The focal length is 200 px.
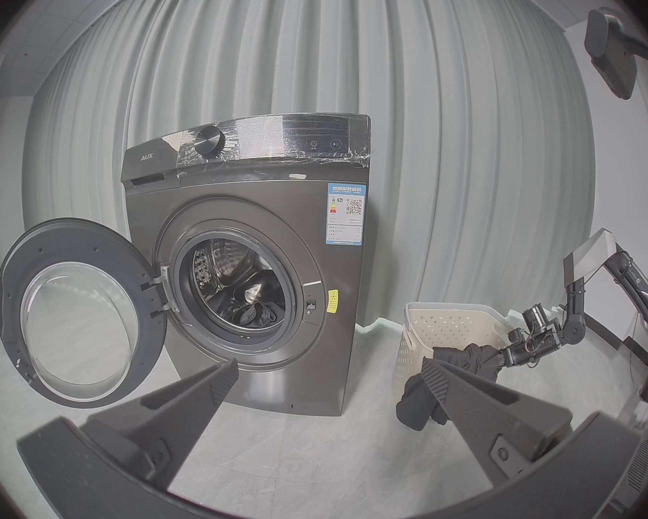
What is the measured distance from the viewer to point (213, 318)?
1.699ft

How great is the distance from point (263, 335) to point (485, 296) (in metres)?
1.280

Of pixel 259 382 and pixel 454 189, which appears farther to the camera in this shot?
pixel 454 189

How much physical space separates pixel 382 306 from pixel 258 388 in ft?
2.611

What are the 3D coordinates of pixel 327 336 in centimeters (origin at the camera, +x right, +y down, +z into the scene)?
(0.7, 17.9, 43.4)

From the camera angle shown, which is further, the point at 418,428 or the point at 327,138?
the point at 418,428

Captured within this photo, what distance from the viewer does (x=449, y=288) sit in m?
1.031

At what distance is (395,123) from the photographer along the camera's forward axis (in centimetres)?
74.5

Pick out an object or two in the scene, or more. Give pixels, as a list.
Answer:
- round machine door (78, 311)

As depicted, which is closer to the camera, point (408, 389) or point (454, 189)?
point (408, 389)

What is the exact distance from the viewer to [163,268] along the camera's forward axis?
414 millimetres

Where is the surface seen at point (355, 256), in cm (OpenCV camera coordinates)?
(6.0, -0.7, 37.1)

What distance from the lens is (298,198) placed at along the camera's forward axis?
34.2 cm

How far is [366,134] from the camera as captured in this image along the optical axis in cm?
30.0

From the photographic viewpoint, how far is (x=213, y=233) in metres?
0.375

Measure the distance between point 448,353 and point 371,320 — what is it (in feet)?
2.182

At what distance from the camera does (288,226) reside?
36.4 centimetres

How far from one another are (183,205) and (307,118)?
1.011 feet
